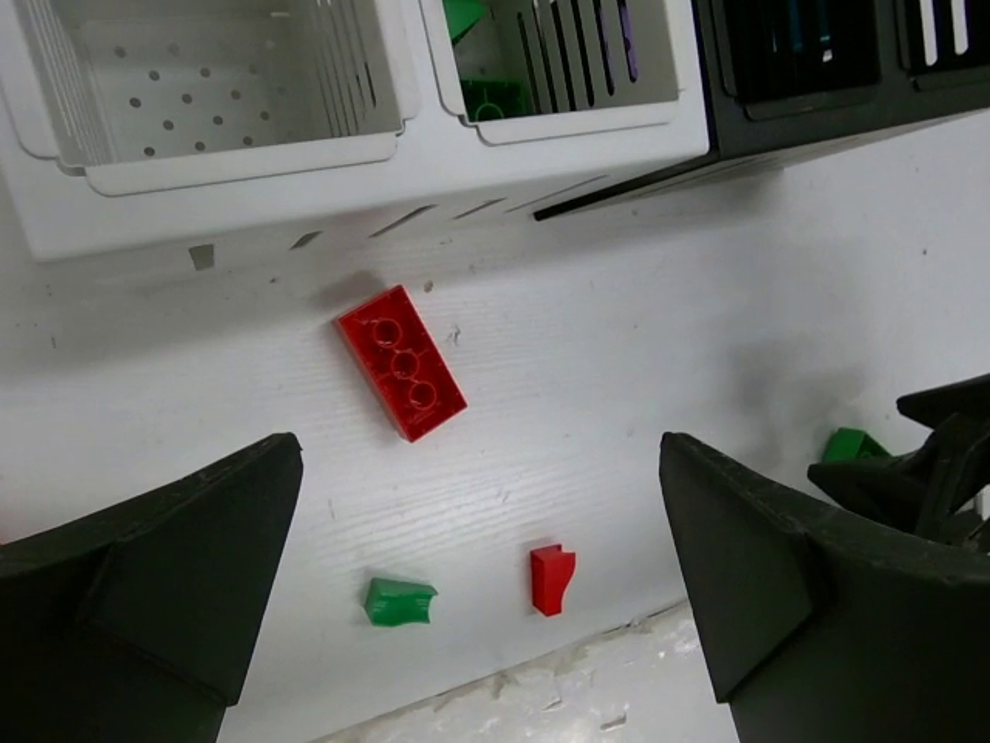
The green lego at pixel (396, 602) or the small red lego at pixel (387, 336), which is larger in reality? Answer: the small red lego
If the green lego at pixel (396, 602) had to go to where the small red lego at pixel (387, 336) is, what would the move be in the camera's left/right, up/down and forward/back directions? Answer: left by 0.1 cm, then up by 12.4 cm, then back by 1.4 cm
